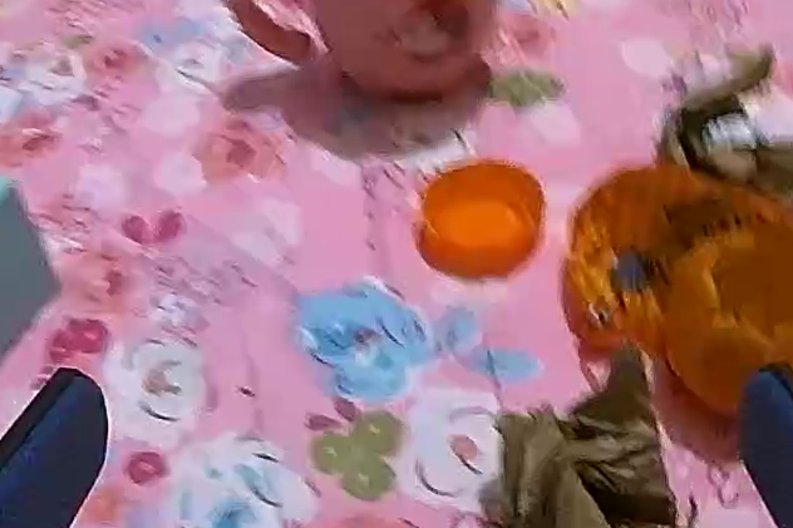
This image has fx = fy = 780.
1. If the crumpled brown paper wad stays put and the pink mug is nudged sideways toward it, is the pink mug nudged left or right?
right
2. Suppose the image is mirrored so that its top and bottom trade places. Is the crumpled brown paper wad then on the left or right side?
right
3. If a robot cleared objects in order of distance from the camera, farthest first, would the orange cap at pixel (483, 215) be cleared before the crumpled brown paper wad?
yes
